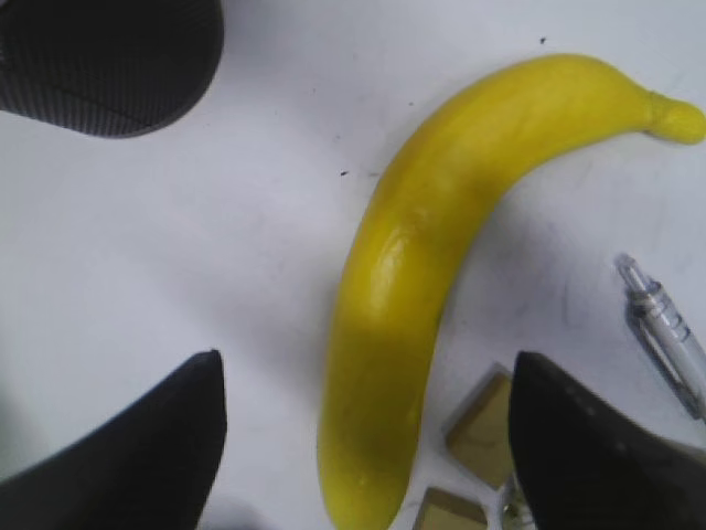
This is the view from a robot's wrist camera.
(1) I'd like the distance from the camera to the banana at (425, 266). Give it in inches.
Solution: 6.6 inches.
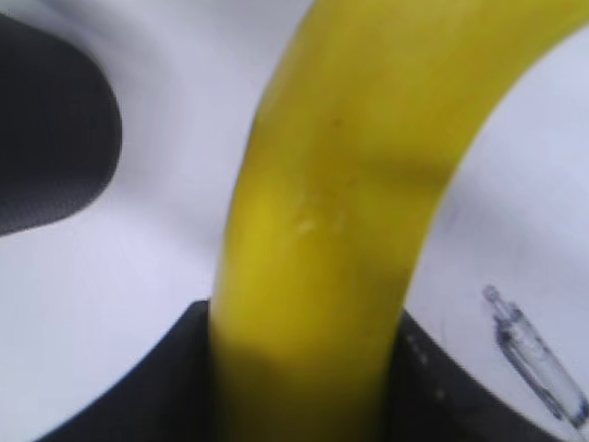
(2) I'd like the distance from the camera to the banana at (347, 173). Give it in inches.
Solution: 2.9 inches.
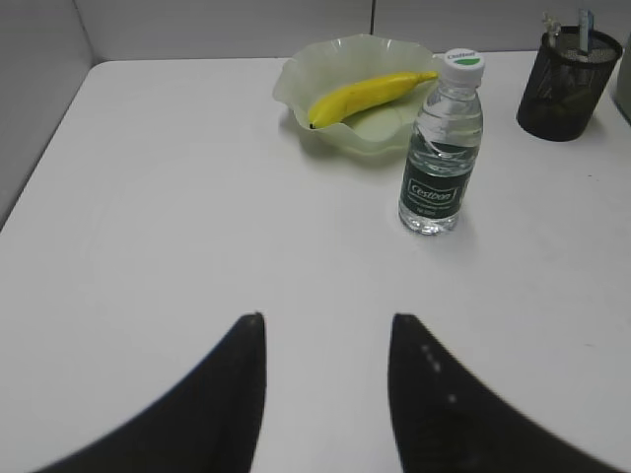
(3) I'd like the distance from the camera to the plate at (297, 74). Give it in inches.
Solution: 23.5 inches.
